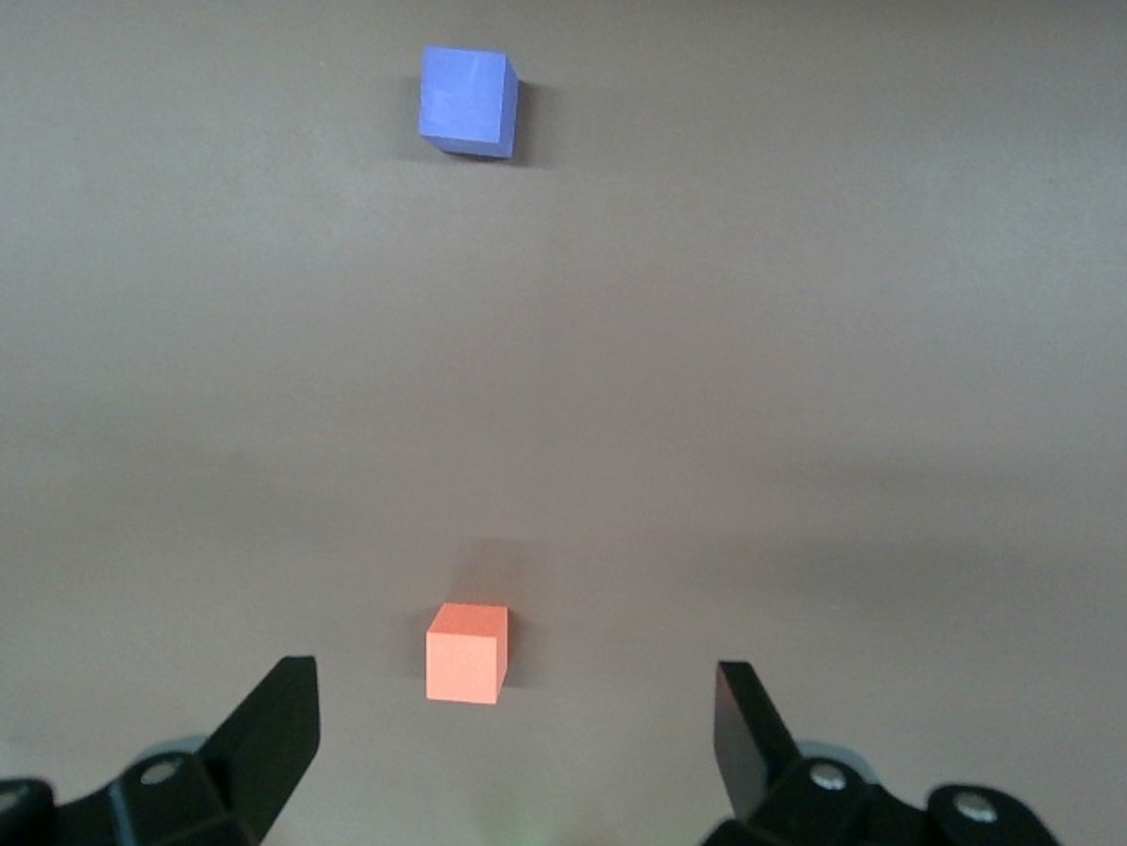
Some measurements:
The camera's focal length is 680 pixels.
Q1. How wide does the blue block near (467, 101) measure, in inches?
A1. 2.7

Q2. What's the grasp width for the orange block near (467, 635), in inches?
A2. 2.7

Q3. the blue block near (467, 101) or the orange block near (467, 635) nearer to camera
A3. blue block

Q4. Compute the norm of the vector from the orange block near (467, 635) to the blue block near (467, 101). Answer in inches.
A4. 16.5

